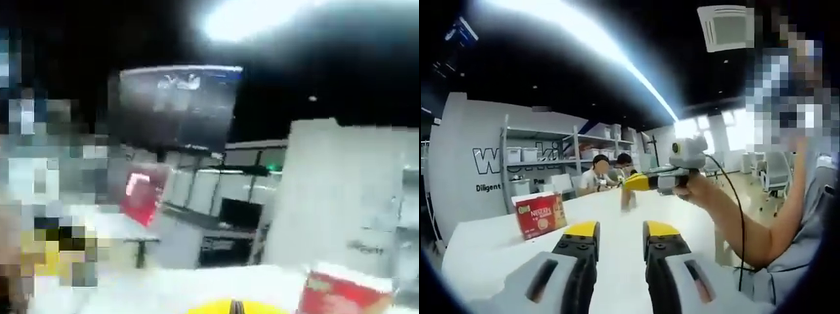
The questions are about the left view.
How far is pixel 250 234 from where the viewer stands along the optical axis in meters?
2.515

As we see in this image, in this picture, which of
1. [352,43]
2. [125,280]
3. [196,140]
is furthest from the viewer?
[352,43]

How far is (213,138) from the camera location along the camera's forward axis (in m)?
0.659

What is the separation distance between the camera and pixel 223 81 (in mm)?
701

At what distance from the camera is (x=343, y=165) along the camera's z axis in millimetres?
2362

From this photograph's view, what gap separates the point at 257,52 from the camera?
196.7 centimetres

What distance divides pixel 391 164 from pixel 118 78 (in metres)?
2.860

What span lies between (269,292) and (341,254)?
2054mm

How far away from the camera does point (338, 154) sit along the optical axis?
7.878 feet

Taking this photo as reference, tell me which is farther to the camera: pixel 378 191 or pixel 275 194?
pixel 275 194

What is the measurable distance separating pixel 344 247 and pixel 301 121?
1.899 meters

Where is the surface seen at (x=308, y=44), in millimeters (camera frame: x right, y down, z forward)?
(876, -1149, 1614)

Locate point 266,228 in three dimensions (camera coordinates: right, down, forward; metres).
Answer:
(0.778, 0.964, 2.601)

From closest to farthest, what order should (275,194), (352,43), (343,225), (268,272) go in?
(268,272) < (352,43) < (343,225) < (275,194)

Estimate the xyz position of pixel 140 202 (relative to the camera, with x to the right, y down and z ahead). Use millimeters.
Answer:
(-257, 156, 717)

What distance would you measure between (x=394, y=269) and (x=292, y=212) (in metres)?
1.534

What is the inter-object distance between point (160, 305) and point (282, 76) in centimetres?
242.8

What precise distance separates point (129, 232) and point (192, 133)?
380 mm

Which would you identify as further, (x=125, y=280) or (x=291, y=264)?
(x=291, y=264)

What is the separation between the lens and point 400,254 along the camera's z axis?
3.602 feet

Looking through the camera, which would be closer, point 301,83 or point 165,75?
point 165,75

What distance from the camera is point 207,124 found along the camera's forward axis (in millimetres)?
677

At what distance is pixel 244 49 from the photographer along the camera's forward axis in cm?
197.4
